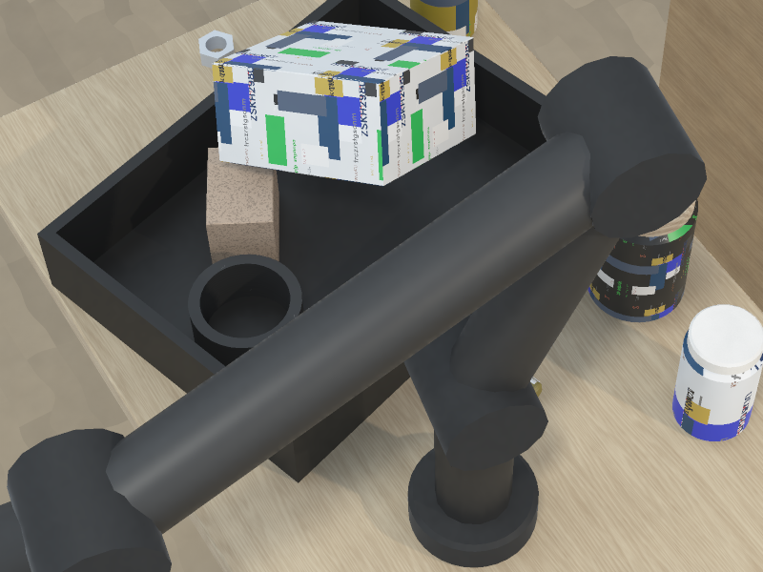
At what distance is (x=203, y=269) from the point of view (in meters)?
1.69

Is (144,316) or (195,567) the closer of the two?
(144,316)

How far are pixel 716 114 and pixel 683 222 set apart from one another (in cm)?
80.4

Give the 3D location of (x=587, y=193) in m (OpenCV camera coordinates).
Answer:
(0.127, -0.057, 1.189)

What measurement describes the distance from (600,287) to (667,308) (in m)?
0.06

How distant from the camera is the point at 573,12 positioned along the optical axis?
306.9cm

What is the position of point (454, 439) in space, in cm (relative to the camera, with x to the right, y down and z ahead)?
(5.1, 10.8, 135.5)

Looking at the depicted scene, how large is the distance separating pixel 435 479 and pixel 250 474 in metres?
0.17

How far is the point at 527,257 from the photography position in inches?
46.76

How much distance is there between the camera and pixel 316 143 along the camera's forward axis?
1583mm

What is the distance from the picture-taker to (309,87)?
1567 mm

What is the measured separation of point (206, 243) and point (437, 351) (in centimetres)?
39.0

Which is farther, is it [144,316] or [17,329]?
[17,329]

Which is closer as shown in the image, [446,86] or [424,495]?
[424,495]

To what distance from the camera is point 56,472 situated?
112.9 cm

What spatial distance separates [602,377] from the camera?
1.62 m

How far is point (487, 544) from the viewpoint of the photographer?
149.2 centimetres

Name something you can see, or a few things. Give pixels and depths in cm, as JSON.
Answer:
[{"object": "box", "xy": [345, 101], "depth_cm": 155.3}]
